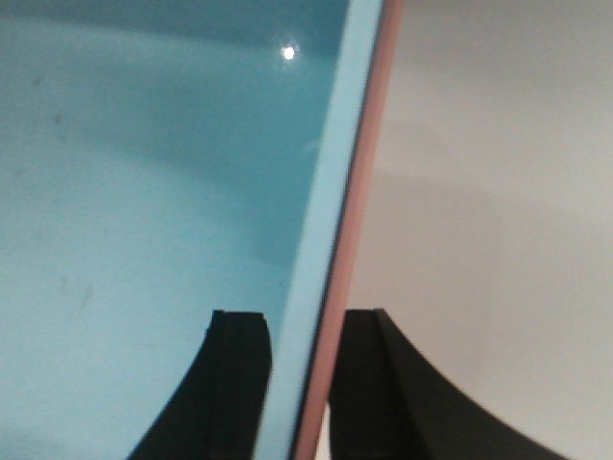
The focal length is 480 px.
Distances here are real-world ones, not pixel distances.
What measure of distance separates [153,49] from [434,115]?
179 mm

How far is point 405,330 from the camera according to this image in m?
0.286

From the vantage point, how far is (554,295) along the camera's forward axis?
26.6 cm

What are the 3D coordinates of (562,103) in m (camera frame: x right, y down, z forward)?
(0.153, -0.076, 0.286)

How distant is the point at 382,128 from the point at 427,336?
13.2 cm

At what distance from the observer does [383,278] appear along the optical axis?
0.959 ft

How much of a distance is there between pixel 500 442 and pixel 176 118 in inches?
6.79

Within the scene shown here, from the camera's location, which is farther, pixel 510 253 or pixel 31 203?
pixel 510 253

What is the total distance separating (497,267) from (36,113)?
0.249 meters

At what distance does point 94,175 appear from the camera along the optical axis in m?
0.198

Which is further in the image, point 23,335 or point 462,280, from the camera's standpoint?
point 462,280

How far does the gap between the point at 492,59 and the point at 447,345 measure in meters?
0.177

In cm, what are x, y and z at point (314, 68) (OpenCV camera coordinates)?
(0.3, -6.7, 19.7)

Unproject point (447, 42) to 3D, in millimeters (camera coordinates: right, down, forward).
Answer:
(86, -114, 288)

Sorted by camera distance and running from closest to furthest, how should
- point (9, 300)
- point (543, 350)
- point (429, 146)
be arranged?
point (9, 300)
point (543, 350)
point (429, 146)

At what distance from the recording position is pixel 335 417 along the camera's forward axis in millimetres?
85

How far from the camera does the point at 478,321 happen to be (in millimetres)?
281

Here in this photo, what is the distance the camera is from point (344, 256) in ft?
0.332

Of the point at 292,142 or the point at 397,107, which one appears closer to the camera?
the point at 292,142

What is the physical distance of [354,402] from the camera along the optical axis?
0.087 metres

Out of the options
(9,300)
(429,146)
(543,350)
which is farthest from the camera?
(429,146)

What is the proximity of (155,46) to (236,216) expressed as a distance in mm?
78

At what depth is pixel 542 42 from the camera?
0.964 feet
